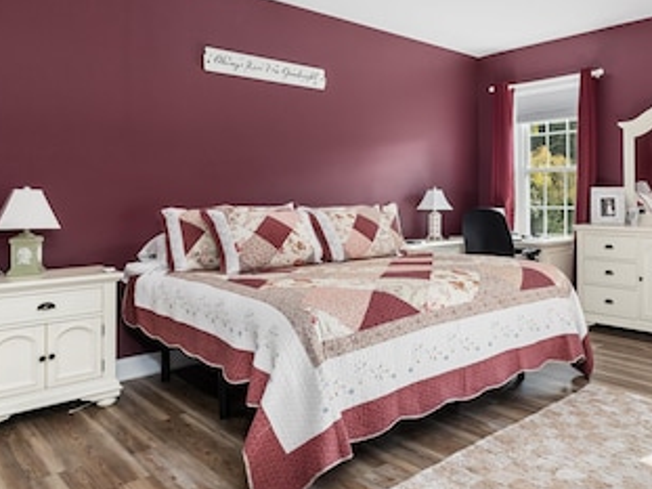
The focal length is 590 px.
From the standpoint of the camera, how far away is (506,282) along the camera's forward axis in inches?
121

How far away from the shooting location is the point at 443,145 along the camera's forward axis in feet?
18.2

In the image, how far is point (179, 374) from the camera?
4.00 meters

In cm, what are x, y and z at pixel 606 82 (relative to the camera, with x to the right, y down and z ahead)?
(240, -138, 461)

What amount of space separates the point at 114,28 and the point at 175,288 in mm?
1697

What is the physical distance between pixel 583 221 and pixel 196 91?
322 centimetres

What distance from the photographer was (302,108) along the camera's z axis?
4.64 metres

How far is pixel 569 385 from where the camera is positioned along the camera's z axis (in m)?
3.28

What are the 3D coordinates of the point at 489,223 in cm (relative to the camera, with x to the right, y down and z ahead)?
(126, -16, 438)

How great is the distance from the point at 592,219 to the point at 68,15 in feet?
12.9

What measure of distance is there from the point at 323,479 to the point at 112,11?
2.97m

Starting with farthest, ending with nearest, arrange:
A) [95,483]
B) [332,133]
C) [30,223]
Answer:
[332,133] > [30,223] > [95,483]

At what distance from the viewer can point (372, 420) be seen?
2520 millimetres

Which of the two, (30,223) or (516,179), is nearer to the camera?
(30,223)

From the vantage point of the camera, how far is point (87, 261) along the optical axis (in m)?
3.89

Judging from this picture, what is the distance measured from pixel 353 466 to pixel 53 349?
5.56ft

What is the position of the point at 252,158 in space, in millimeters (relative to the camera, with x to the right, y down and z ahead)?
(-478, -631, 4435)

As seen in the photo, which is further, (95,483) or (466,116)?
(466,116)

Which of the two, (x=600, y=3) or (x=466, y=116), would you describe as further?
(x=466, y=116)

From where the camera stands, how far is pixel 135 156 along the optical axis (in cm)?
399

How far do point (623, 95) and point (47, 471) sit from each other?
4.47m

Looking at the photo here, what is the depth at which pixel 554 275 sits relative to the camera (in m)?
3.25

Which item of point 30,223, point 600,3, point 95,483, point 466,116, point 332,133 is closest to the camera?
point 95,483
